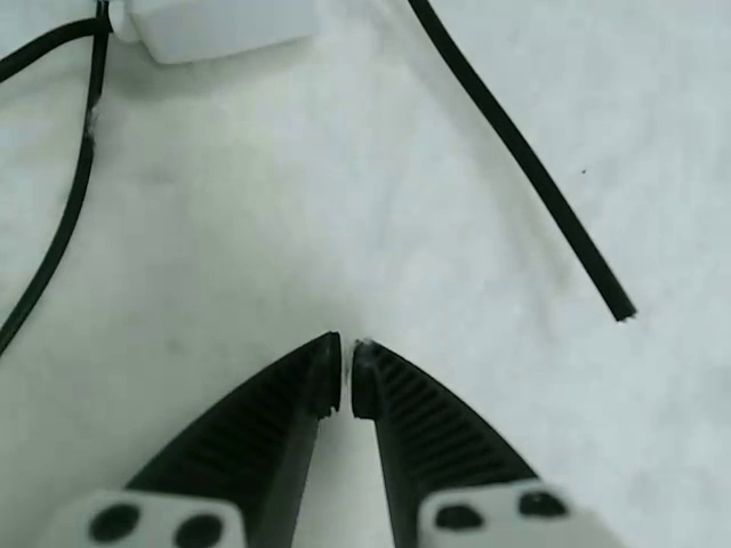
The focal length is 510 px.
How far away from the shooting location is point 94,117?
0.142 meters

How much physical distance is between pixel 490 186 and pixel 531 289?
29 mm

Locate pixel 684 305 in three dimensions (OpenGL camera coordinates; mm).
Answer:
(80, -8, -134)

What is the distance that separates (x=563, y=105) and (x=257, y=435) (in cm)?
11.4

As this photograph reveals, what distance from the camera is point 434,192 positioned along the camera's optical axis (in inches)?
5.45

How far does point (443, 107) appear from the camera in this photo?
0.141 meters

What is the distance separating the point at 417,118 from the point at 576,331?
7.1 cm

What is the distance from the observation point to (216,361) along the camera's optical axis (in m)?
0.135

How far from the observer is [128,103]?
142mm

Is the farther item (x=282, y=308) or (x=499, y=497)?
(x=282, y=308)

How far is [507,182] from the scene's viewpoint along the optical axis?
13.8 centimetres

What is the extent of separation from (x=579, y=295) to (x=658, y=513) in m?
0.057

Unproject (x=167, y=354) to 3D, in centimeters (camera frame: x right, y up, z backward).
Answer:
(-5.5, -2.1, -13.5)

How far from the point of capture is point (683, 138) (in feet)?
0.456

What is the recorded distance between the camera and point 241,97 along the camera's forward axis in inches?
5.57

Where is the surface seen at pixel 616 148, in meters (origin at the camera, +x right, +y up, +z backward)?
(0.064, 0.034, -0.139)

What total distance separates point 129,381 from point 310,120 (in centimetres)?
8.4

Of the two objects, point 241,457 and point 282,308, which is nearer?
point 241,457

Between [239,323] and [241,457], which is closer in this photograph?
[241,457]

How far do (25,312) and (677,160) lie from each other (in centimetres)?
17.7

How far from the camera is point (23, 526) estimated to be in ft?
0.428
